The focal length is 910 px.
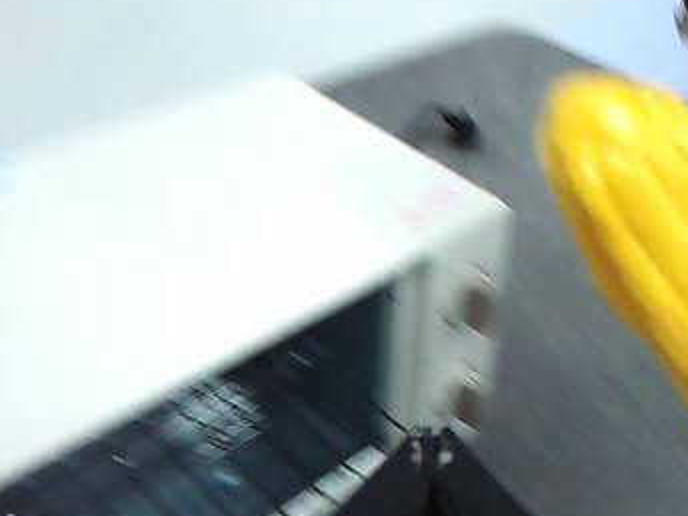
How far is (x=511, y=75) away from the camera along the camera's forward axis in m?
1.105

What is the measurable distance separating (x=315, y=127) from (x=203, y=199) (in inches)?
3.87

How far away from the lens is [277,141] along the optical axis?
1.786 ft

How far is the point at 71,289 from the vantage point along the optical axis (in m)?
0.434

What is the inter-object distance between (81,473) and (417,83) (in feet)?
2.173

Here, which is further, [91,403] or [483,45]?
[483,45]

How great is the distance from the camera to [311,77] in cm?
101.2

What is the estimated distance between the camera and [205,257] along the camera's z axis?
45.4 cm

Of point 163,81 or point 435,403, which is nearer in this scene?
point 435,403

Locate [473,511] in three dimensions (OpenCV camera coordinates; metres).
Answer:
(0.014, 0.028, 0.101)

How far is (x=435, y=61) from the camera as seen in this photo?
1127 millimetres

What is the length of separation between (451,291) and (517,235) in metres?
0.352

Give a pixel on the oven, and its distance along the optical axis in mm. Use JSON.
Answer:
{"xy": [117, 275], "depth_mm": 443}

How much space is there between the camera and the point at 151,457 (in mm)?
573

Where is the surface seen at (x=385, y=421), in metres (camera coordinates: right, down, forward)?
(0.024, 0.097, 0.539)

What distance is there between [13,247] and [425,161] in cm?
22.3

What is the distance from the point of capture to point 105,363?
39.5cm

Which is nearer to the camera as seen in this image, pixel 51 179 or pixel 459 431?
pixel 51 179
